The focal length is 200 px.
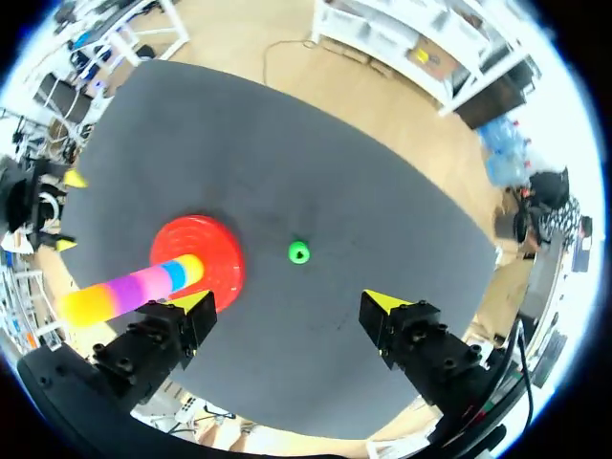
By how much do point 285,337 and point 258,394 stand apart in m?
0.175

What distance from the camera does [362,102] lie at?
1.053m

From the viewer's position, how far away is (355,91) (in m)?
1.050

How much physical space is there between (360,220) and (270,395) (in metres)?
0.398

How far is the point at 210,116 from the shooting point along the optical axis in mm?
314

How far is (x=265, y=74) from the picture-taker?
1.057 m

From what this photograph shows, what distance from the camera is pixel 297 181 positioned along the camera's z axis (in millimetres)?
314

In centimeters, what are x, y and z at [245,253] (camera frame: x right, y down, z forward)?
(-7.8, 4.8, 31.1)

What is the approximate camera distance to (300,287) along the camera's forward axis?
12.25 inches

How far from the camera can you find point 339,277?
12.27 inches

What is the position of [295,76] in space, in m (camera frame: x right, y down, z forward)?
(0.008, -0.943, 1.054)

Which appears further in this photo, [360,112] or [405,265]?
[360,112]

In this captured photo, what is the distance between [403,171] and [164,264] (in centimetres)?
40.3

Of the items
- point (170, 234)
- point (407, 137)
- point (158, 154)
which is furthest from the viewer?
point (407, 137)

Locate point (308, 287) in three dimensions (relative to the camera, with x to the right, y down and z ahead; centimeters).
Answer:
(2.2, 10.2, 31.1)

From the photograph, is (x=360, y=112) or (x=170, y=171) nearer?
(x=170, y=171)

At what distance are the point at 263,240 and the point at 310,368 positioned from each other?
258 millimetres

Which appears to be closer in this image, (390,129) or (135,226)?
(135,226)

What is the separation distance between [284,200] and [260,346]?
25.9cm

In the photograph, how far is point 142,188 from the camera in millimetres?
310

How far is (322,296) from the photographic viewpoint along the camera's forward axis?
0.311 metres

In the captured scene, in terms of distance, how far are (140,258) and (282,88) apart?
1205mm

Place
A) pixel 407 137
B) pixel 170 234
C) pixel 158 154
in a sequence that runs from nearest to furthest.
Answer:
1. pixel 170 234
2. pixel 158 154
3. pixel 407 137
